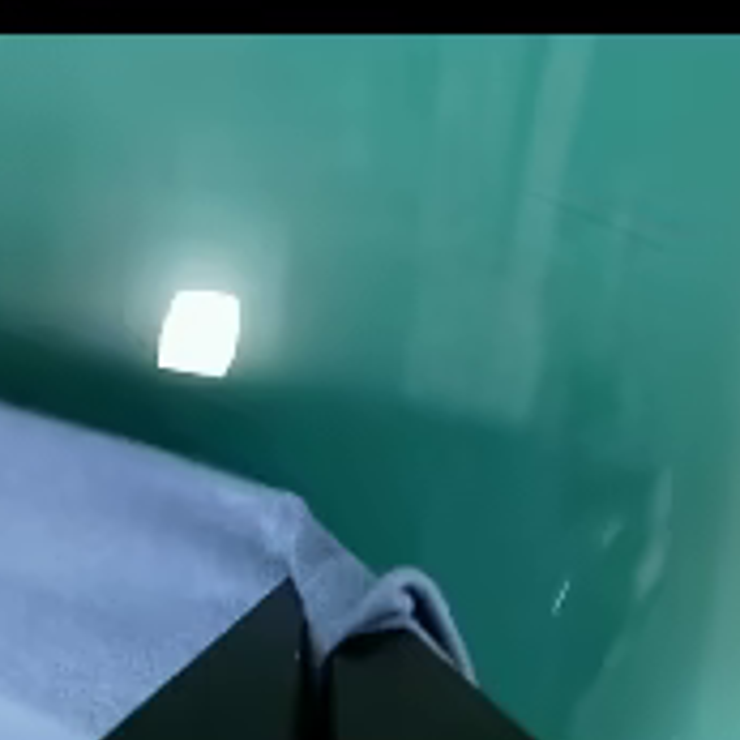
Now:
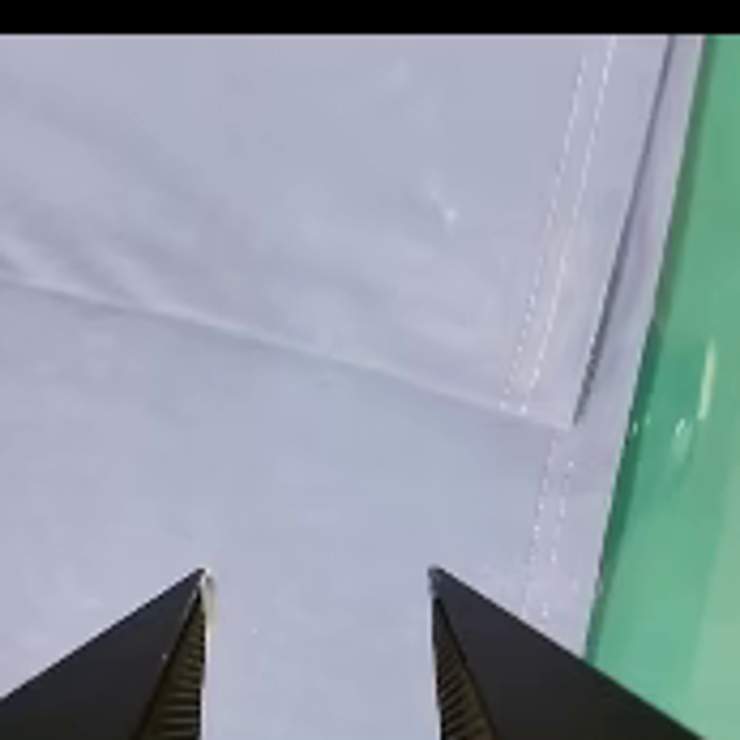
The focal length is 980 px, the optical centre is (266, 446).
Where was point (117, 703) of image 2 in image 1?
on the gripper
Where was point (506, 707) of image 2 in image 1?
on the gripper
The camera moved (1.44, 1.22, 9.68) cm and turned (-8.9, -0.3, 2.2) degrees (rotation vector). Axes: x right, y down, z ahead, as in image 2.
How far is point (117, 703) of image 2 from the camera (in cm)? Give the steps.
Match in image 1: it moves with the camera, so can't triangulate
Depth by eye ≈ 11.6 cm
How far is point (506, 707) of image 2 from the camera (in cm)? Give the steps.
Match in image 1: it moves with the camera, so can't triangulate
Depth by eye ≈ 12.7 cm
